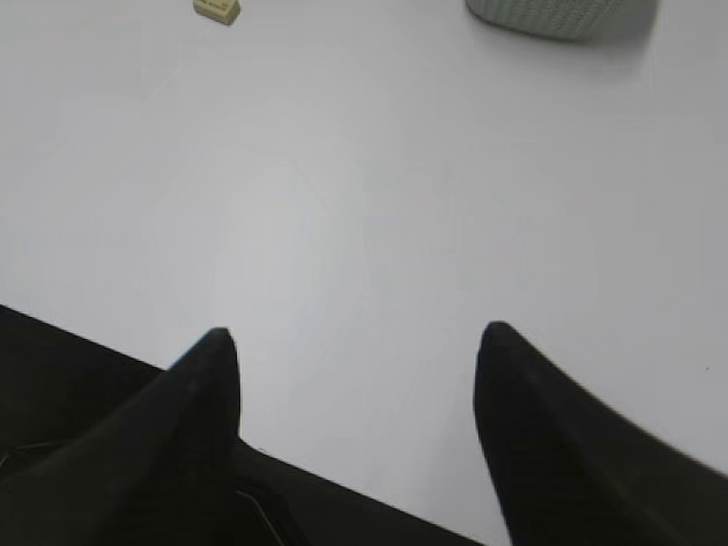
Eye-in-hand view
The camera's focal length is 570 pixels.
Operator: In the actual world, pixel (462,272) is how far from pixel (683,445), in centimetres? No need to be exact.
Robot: 18 centimetres
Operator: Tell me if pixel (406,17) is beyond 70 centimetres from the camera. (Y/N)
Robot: N
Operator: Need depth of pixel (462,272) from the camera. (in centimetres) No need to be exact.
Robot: 41 centimetres
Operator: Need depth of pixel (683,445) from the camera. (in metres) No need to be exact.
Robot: 0.37 metres
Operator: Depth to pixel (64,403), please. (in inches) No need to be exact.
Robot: 40 inches
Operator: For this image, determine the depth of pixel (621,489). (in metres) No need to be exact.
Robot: 0.07 metres
